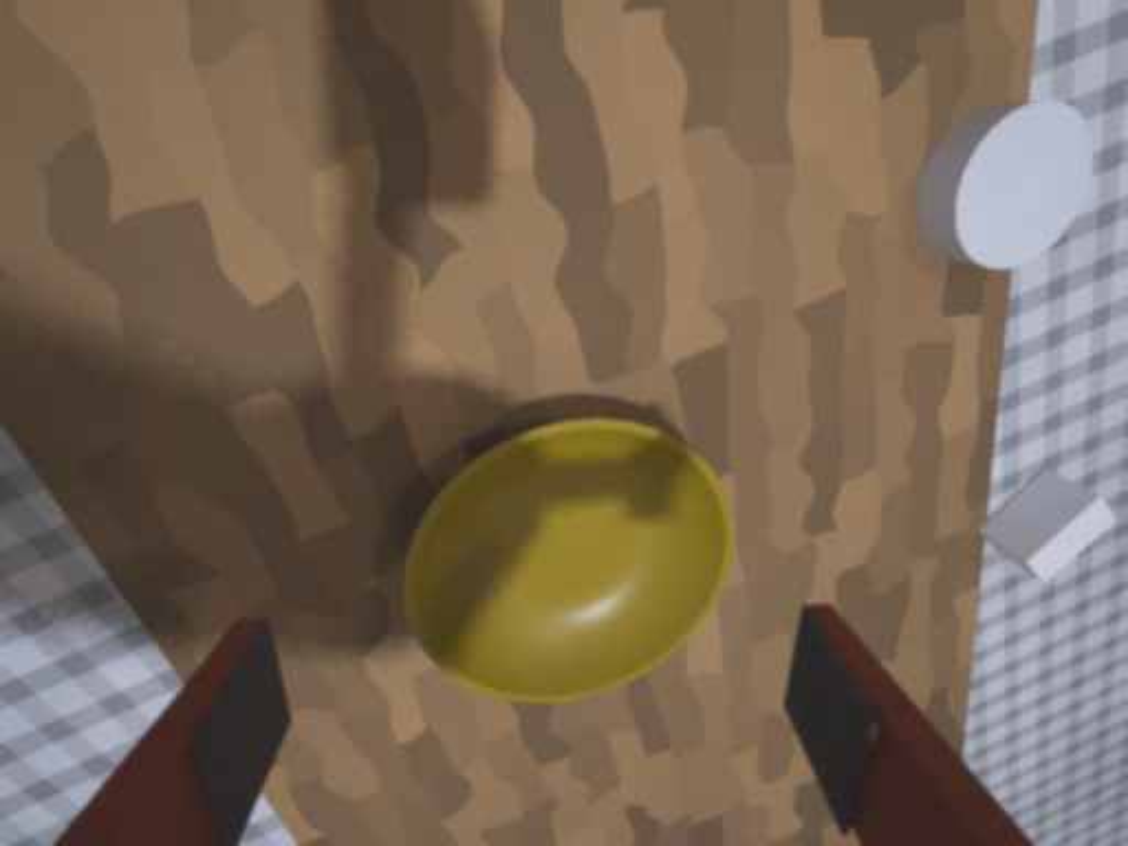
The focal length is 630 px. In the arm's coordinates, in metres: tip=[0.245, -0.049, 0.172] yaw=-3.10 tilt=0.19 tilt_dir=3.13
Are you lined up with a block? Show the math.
Block: at (1047, 525)
Where the gripper would land: (486, 464)
Gap right in the picture ≈ 0.228 m
Gap up in the picture ≈ -0.058 m
Picture right, in the arm's axes = (cos(yaw), sin(yaw)) = (cos(-3.10), sin(-3.10)) = (-0.999, -0.042)
Picture up, in the arm's axes = (-sin(yaw), cos(yaw)) = (0.042, -0.999)
Move = gap right * picture right + gap up * picture up = 0.228 * (-0.999, -0.042) + (-0.058) * (0.042, -0.999) = (-0.230, 0.048) m
Goal = tip + move = (0.245, -0.049) + (-0.230, 0.048) = (0.015, -0.001) m
Length of the move = sqrt((-0.230)^2 + 0.048^2) = 0.235 m
Lined up (within 0.02 m)? 0.235 >= 0.02, so no
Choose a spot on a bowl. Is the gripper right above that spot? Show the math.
Bowl: at (569, 560)
Where the gripper would land: (486, 464)
Gap right in the picture ≈ 0.030 m
Gap up in the picture ≈ -0.053 m
Picture right, in the arm's axes = (cos(yaw), sin(yaw)) = (cos(-3.10), sin(-3.10)) = (-0.999, -0.042)
Picture up, in the arm's axes = (-sin(yaw), cos(yaw)) = (0.042, -0.999)
Move = gap right * picture right + gap up * picture up = 0.030 * (-0.999, -0.042) + (-0.053) * (0.042, -0.999) = (-0.032, 0.052) m
Goal = tip + move = (0.245, -0.049) + (-0.032, 0.052) = (0.213, 0.003) m
Length of the move = sqrt((-0.032)^2 + 0.052^2) = 0.061 m
Lined up (within 0.02 m)? 0.061 >= 0.02, so no
